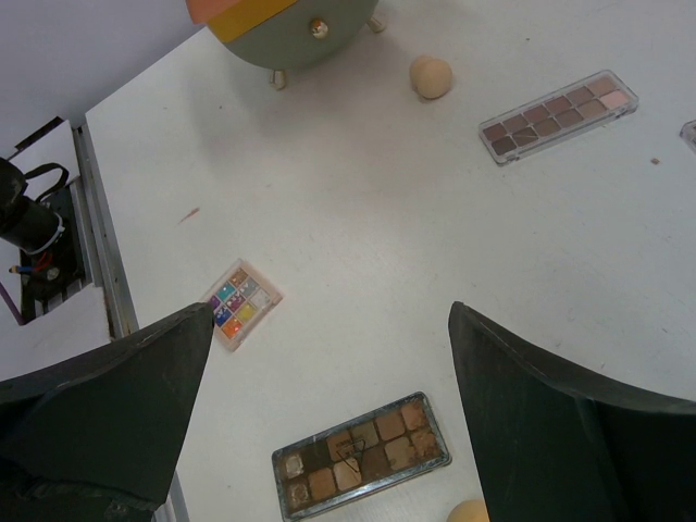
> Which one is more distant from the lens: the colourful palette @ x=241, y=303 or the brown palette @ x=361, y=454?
The colourful palette.
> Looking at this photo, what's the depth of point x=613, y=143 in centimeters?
Around 36.9 centimetres.
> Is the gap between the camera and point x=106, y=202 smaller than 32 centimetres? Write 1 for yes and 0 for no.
0
